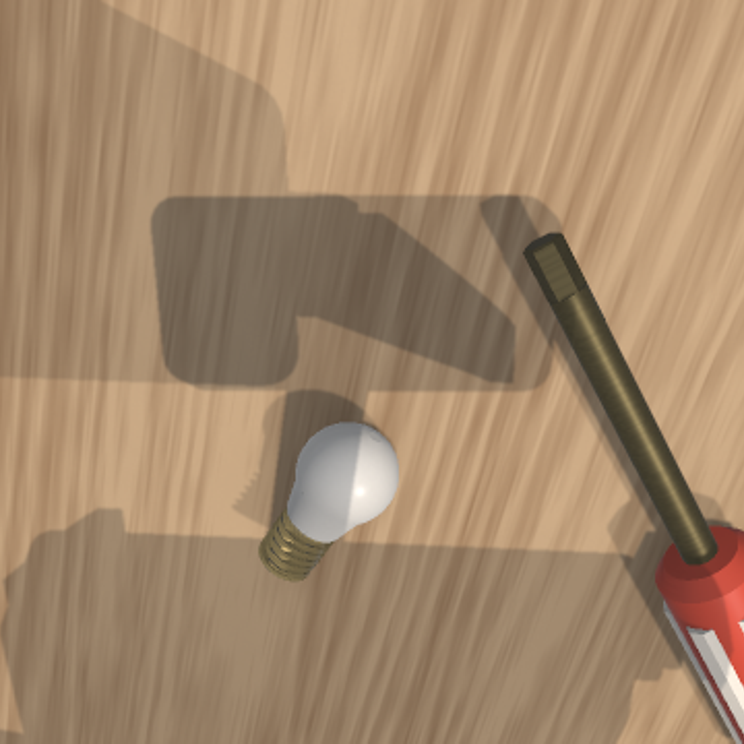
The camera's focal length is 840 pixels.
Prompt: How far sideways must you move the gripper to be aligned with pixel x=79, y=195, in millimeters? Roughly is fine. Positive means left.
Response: 63

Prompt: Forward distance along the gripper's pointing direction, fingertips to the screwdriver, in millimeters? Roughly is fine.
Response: 50

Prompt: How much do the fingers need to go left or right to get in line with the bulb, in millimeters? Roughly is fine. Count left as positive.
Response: 17

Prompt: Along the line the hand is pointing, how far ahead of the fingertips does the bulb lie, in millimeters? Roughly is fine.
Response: 46

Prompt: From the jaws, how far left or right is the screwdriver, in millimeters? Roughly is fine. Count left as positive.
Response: -53

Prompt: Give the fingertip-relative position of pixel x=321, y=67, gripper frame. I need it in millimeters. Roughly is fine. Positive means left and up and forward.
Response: 17, 70, 67

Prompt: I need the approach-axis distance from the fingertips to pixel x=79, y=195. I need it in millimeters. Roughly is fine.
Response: 66

